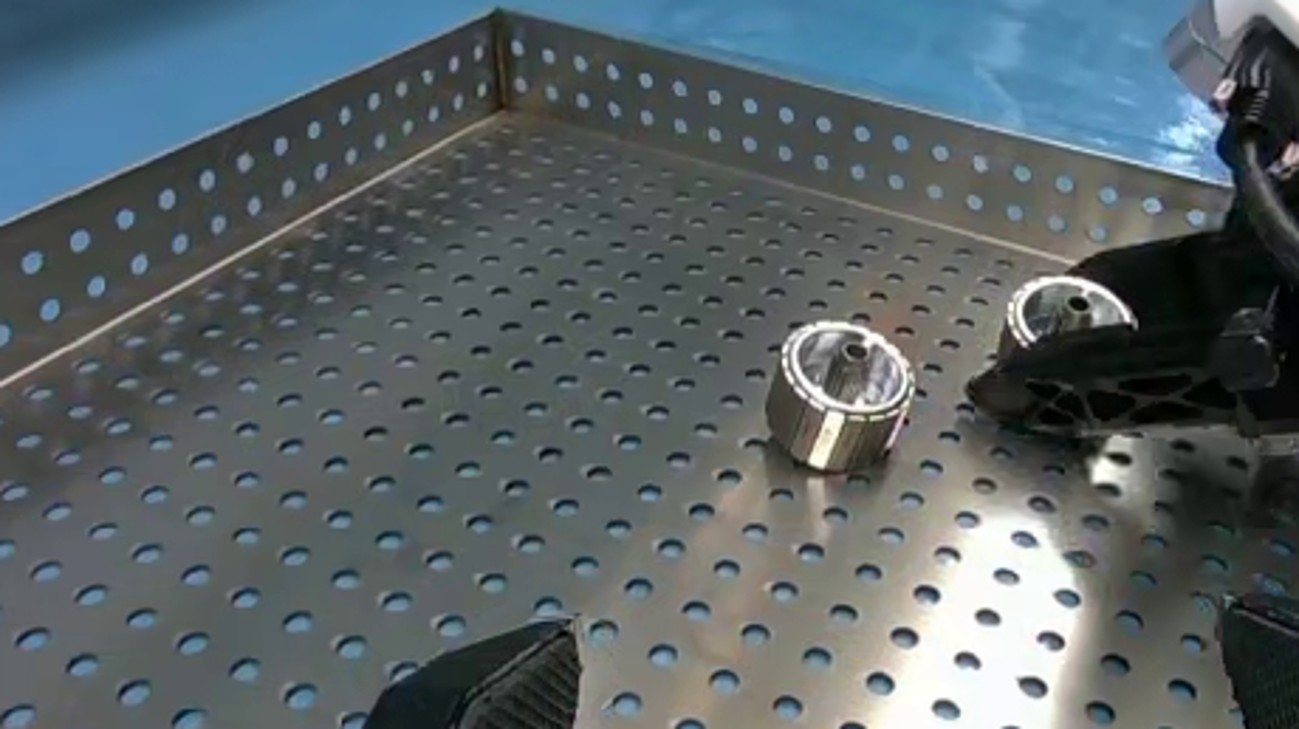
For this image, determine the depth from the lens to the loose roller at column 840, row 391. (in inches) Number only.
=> 11.6
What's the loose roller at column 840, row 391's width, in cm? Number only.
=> 3.4
